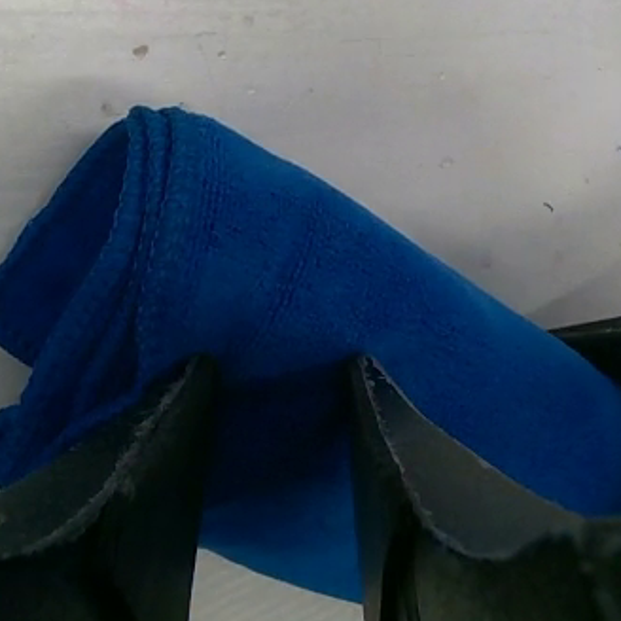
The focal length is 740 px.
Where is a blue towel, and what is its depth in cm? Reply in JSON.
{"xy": [184, 243], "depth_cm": 14.0}
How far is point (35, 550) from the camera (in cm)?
6.0
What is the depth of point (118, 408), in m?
0.14
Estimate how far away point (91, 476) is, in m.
0.09
